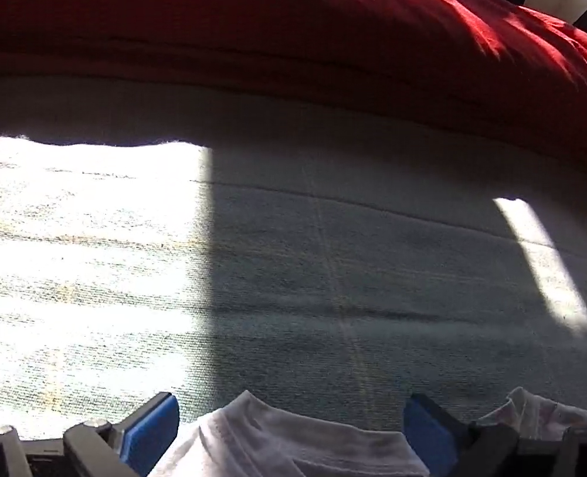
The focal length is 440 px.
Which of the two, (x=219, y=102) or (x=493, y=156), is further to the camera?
(x=493, y=156)

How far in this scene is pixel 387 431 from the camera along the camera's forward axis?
204mm

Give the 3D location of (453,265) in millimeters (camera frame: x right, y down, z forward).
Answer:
(120, 18, 314)

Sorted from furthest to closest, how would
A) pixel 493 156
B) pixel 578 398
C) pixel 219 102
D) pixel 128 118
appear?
pixel 493 156 → pixel 219 102 → pixel 128 118 → pixel 578 398

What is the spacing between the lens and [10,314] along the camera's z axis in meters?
0.19

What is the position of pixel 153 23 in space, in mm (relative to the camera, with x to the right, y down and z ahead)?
(-129, -207, 364)

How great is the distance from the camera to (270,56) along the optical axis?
1.356 ft

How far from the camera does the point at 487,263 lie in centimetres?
33.1

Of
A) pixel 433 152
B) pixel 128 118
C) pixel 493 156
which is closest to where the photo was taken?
pixel 128 118

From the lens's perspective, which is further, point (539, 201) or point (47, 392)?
point (539, 201)

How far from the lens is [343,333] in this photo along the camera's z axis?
24.2 cm

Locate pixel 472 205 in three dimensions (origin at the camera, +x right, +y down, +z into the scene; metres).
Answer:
(0.167, -0.034, 0.386)

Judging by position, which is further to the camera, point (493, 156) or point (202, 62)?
point (493, 156)

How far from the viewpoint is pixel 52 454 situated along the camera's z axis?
81mm

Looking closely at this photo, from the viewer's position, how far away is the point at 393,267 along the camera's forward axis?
0.29 m

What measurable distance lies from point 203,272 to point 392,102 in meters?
0.32

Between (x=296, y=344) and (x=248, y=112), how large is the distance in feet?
0.76

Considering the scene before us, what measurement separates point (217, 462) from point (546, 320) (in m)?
0.28

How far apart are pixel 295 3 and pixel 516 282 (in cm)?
32.7

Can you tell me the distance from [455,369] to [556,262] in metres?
0.21

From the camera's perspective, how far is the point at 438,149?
44.3cm

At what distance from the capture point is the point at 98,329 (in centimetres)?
20.1

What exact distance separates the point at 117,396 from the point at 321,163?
24.3 centimetres
